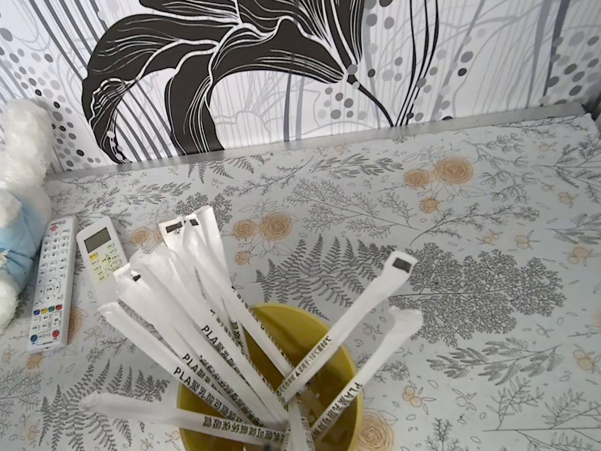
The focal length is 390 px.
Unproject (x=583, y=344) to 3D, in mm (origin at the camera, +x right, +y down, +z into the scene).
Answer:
(239, 100, 401)

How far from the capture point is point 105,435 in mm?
366

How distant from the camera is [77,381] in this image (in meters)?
0.397

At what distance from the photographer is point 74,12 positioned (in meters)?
0.428

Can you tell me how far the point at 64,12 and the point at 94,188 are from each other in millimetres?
226

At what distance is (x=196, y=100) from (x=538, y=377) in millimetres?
472

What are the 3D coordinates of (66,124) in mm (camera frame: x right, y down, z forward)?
(-356, -145, 542)

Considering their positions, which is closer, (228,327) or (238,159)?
(228,327)

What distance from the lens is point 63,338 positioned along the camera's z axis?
41.4cm

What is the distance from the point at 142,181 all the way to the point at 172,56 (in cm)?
17.2

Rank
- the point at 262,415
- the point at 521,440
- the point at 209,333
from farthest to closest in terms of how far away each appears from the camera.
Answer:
the point at 521,440 > the point at 262,415 > the point at 209,333

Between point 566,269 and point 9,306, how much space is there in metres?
0.589

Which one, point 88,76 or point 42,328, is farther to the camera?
point 88,76

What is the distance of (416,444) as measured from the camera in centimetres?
35.9

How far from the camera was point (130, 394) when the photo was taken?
0.387 meters

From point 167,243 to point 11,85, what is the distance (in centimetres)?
46.3

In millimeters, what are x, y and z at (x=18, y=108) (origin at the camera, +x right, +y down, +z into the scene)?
(-375, -147, 459)

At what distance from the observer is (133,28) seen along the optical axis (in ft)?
1.480

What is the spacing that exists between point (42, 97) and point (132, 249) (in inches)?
9.83

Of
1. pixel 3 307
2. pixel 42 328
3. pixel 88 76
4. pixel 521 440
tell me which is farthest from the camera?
pixel 88 76

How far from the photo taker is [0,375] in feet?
1.322

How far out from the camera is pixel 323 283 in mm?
446
